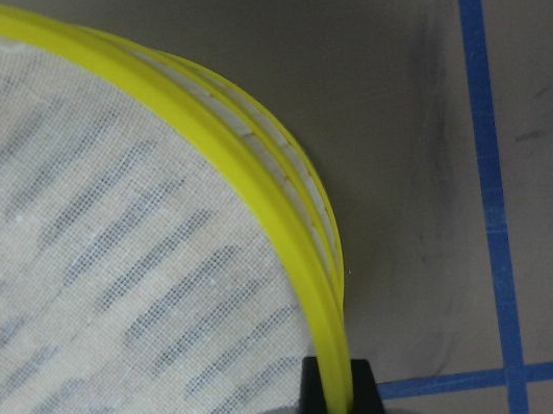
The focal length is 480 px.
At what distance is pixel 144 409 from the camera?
171 mm

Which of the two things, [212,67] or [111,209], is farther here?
[212,67]

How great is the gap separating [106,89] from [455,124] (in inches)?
6.07

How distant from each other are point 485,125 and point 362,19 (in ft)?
0.245

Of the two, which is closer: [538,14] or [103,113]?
[103,113]

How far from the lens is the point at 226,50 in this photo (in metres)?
0.229

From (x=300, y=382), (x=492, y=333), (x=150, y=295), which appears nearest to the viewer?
(x=300, y=382)

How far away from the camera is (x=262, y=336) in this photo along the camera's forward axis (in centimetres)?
15.6

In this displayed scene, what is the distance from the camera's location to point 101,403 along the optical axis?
0.574 ft

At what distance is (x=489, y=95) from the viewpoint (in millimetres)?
216

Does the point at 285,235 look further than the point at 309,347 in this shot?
No

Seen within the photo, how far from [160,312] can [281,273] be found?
0.152 ft

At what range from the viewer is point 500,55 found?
0.212 metres

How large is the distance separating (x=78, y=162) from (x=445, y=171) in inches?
6.24

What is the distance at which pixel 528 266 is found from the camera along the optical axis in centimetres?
22.7

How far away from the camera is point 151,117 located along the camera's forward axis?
142 millimetres

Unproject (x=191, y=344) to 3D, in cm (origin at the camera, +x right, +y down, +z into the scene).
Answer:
(-2.9, 4.7, 16.4)

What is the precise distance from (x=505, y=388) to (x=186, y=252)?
18.5 cm

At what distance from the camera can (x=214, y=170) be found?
0.475ft

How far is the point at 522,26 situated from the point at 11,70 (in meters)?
0.201

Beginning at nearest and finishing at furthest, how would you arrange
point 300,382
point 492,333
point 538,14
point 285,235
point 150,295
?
point 285,235, point 300,382, point 150,295, point 538,14, point 492,333

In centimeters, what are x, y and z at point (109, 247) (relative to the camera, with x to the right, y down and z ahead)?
(-5.5, 1.3, 16.2)

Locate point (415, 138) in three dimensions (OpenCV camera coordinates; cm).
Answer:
(6.5, -3.2, 22.4)
